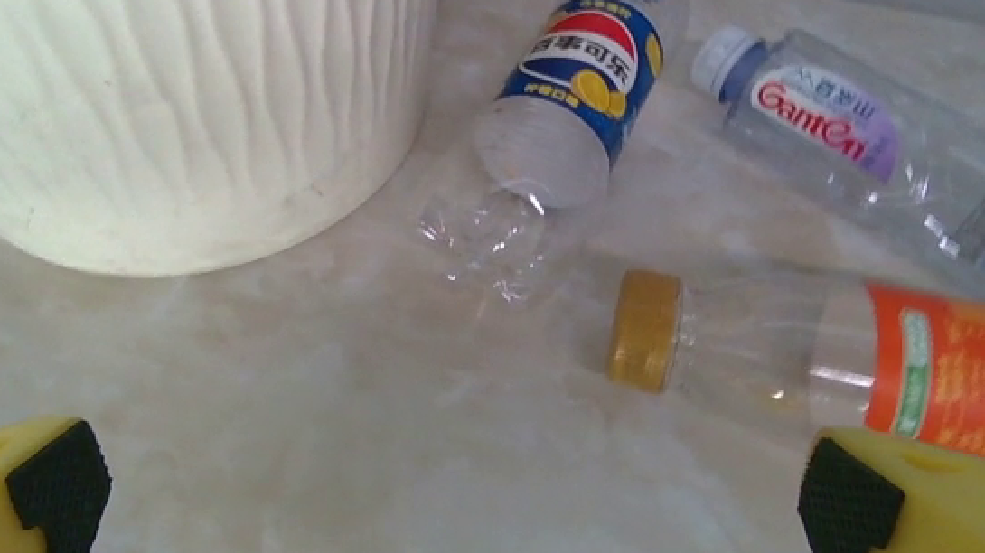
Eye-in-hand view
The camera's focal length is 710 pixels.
Query: A guess about which side of the blue-labelled bottle at (515, 188) the orange-label bottle at (953, 360) is on turned out correct. Which side was guessed, left or right?
Result: right
Query: Should someone who says the orange-label bottle at (953, 360) appears right of the gripper in the wrist camera view be corrected?
Result: no
